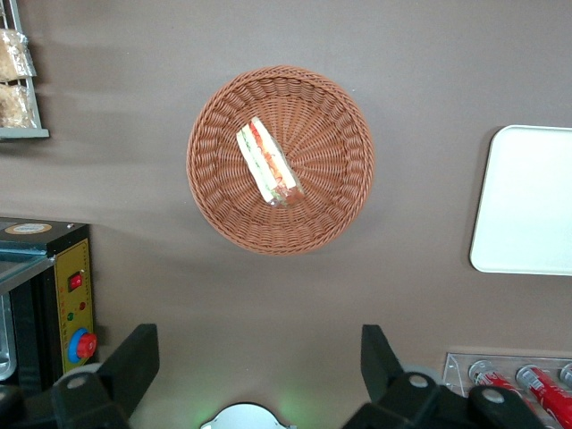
Give the depth of point <543, 415> relative to the camera. (in millimeters) Return JSON.
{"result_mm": 681}
Please tell me the depth of point <93, 120> as seen from the camera. (in millimeters) Return JSON.
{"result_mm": 573}
Give me the depth of point <177, 208>. (in millimeters) Return JSON.
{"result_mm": 613}
How far away does point <21, 376> sit from the point where this was shot? (in millimeters) Return JSON.
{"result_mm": 537}
